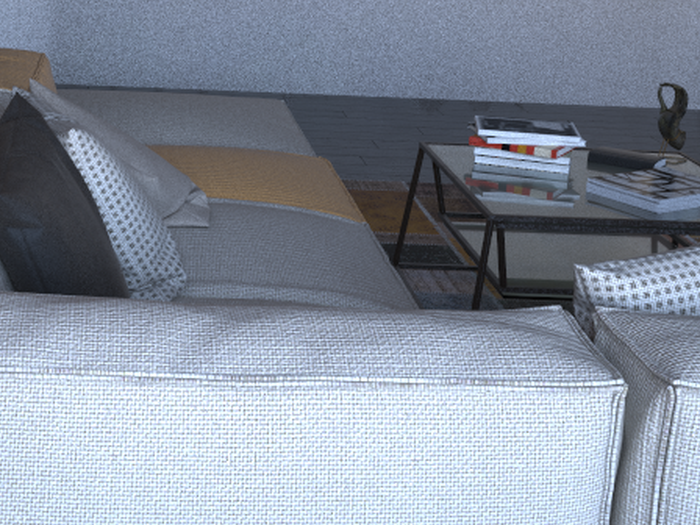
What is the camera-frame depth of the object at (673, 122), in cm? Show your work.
Edges: (675, 83), (675, 153)
Actual span across the line of sight ≈ 19.4 cm
Span in the image = 153 − 83 = 70 px
Focal length ≈ 1390 px
Distance = focal length × actual span ÷ span in the image = 1390 × 19.4 ÷ 70 = 385.2 cm
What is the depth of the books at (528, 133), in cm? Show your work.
Edges: (473, 131), (583, 138)
Actual span across the line of sight ≈ 29.9 cm
Span in the image = √((583 − 473)² + (138 − 131)²) = 110 px
Distance = focal length × actual span ÷ span in the image = 1390 × 29.9 ÷ 110 = 377.8 cm
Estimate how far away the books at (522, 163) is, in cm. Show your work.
Edges: (474, 161), (570, 166)
Actual span across the line of sight ≈ 26.2 cm
Span in the image = √((570 − 474)² + (166 − 161)²) = 96 px
Distance = focal length × actual span ÷ span in the image = 1390 × 26.2 ÷ 96 = 379.4 cm
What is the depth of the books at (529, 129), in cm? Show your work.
Edges: (474, 127), (580, 135)
Actual span across the line of sight ≈ 28.9 cm
Span in the image = √((580 − 474)² + (135 − 127)²) = 106 px
Distance = focal length × actual span ÷ span in the image = 1390 × 28.9 ÷ 106 = 379.0 cm
